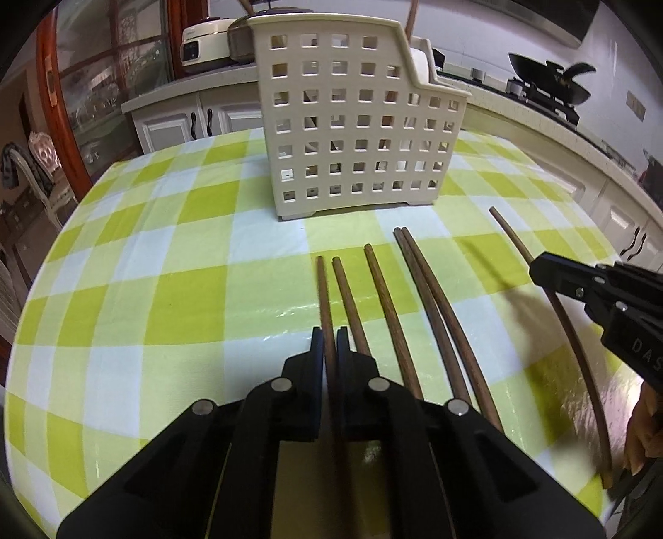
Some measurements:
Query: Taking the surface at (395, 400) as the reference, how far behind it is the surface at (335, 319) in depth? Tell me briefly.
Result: Approximately 0.074 meters.
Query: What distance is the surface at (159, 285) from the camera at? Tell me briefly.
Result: Depth: 0.153 meters.
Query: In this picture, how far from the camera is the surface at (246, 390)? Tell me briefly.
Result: Depth: 0.114 meters.
